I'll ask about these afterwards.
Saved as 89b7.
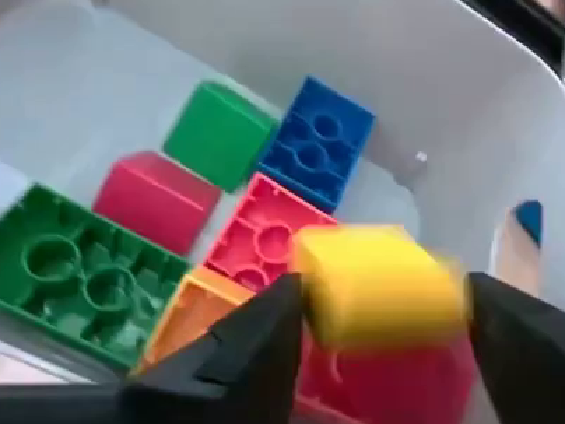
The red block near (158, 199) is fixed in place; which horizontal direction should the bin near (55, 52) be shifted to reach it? Right
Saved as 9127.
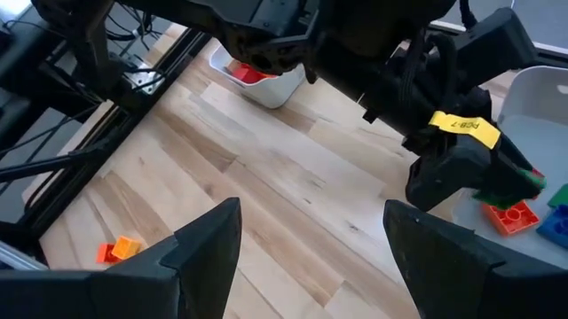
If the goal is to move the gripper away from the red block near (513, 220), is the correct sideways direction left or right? Left
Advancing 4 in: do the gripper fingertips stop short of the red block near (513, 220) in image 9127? Yep
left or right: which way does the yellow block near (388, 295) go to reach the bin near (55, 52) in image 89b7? Left
